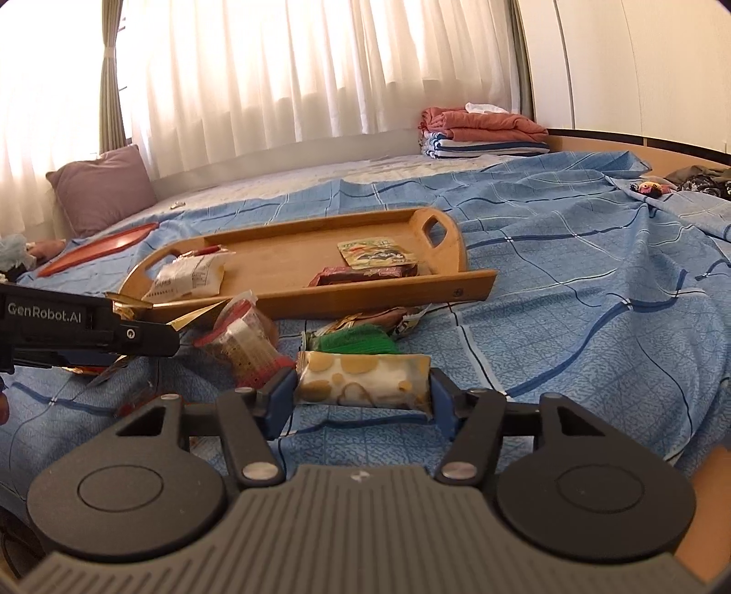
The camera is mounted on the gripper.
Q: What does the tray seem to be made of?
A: Wood
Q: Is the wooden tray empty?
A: No, it has packets on it.
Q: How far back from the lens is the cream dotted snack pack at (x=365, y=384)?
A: 4.9 in
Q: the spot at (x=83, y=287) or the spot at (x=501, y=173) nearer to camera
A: the spot at (x=83, y=287)
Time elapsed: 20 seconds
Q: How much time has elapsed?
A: 20 seconds
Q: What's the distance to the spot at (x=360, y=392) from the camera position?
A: 4.9 in
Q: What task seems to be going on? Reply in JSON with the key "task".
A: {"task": "picking up snack packets on a bed"}
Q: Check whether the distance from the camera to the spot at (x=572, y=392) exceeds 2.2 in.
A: yes
